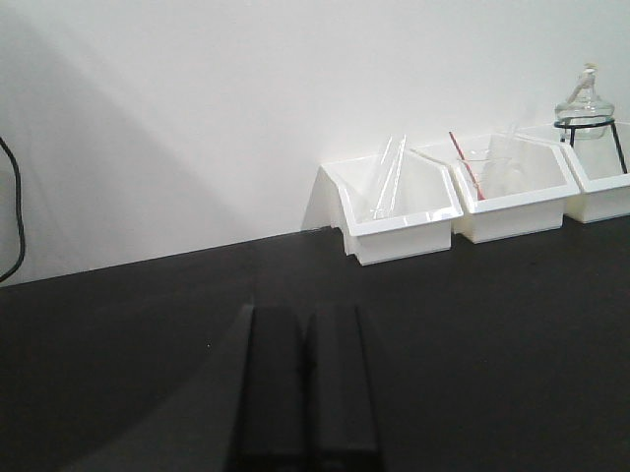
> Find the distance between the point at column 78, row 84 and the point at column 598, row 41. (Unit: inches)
about 34.6 inches
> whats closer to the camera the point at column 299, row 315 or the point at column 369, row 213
the point at column 299, row 315
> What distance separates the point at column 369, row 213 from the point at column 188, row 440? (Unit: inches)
about 30.0 inches
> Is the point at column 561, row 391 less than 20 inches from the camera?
yes
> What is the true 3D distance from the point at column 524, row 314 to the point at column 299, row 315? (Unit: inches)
about 9.4 inches
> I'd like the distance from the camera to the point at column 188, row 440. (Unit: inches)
about 2.7 inches
